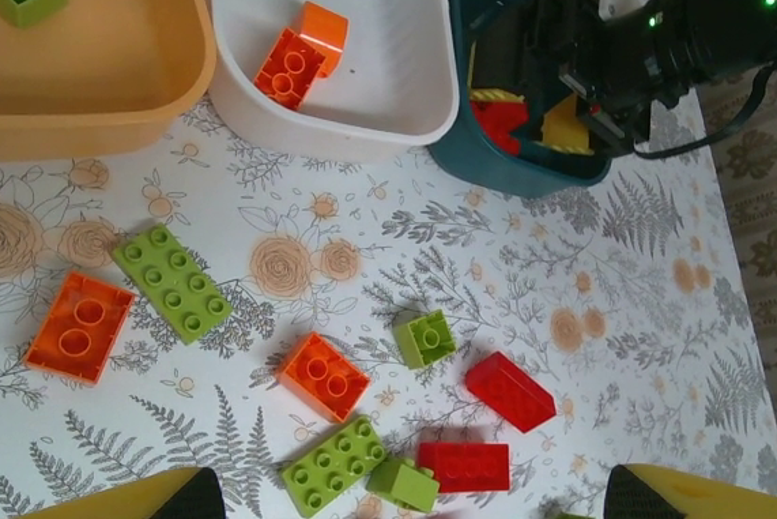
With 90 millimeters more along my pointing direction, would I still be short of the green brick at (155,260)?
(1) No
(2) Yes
(2)
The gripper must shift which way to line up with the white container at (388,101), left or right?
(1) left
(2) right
(1)
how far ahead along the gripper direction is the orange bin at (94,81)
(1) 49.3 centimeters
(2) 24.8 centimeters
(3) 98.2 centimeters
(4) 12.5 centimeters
(2)
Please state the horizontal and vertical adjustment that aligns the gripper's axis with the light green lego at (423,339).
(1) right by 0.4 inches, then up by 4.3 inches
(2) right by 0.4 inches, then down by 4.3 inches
(2)
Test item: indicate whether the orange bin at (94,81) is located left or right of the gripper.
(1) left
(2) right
(1)
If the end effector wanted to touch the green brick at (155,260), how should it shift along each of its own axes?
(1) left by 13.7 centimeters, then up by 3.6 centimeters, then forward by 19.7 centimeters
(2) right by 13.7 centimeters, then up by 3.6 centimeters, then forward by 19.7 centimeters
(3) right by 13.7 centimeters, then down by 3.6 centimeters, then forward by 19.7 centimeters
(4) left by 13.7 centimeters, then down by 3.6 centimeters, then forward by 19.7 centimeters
(4)
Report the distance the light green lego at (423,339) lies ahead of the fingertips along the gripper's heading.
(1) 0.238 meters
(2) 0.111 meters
(1)
